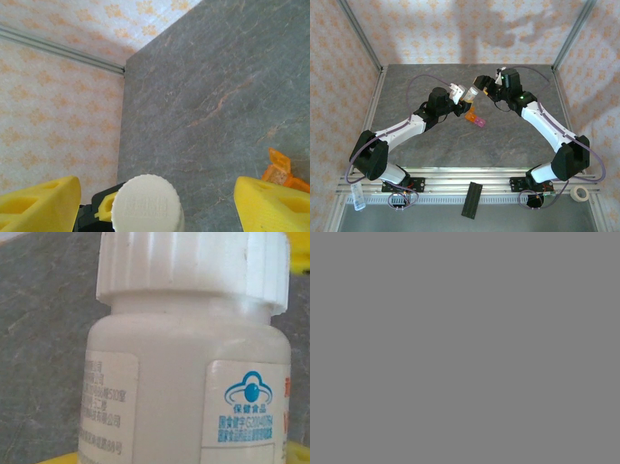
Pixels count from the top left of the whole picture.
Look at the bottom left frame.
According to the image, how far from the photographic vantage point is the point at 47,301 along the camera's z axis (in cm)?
44.1

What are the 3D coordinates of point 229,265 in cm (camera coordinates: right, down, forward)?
(1.3, -1.5, 6.2)

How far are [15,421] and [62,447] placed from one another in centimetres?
5.3

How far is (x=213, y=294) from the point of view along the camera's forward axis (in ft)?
0.204

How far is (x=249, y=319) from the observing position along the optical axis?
66mm

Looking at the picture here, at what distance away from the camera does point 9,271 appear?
47.6 cm

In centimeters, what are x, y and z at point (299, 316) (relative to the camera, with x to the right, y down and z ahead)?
(18.5, -4.0, 44.3)

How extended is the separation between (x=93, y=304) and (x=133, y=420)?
389 mm

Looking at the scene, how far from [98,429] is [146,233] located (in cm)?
3.7

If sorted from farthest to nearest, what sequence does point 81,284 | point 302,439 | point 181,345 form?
point 81,284
point 302,439
point 181,345

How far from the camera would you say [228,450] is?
60 mm

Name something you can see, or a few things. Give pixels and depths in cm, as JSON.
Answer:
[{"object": "ribbed white cap", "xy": [194, 259], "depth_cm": 6.1}, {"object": "white pill bottle", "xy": [187, 385], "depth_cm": 6.0}]

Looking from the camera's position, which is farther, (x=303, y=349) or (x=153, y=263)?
(x=303, y=349)

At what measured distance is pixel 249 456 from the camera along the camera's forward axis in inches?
2.42

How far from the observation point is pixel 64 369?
37.3 centimetres

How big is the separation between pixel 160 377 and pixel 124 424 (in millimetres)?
11

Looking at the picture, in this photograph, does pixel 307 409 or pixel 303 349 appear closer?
pixel 307 409

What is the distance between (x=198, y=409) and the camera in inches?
2.35
